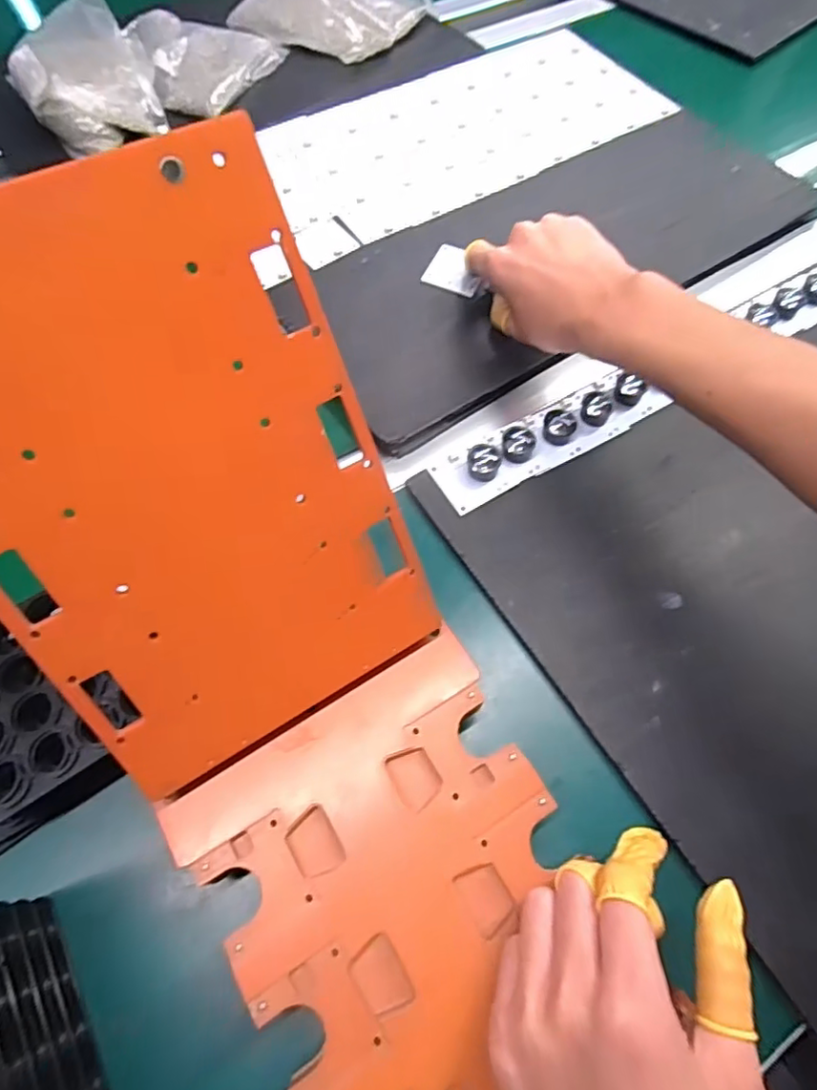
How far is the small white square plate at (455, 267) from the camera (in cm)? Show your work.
Endpoints: (424, 271), (483, 291)
Real size ≈ 5.1 cm
Size in the image = sqrt((483 - 424)^2 + (291 - 271)^2) = 62 px
Focal length ≈ 590 px
Distance = focal length * real size / size in the image = 590 * 5.1 / 62 = 48.5 cm
